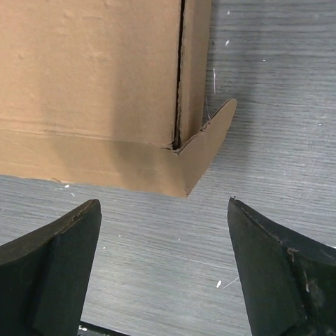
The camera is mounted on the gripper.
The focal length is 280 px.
1. Depth estimate for the box @ (64, 84), please. Use cm.
14.7
2. hey which is further back, the spot at pixel (118, 102) or the spot at pixel (215, 32)
spot at pixel (215, 32)
3. Compute the depth of the spot at pixel (154, 237) in camera coordinates. Use cm.
24.2
4. Nearer to camera: the spot at pixel (95, 86), or the spot at pixel (201, 109)?
spot at pixel (95, 86)
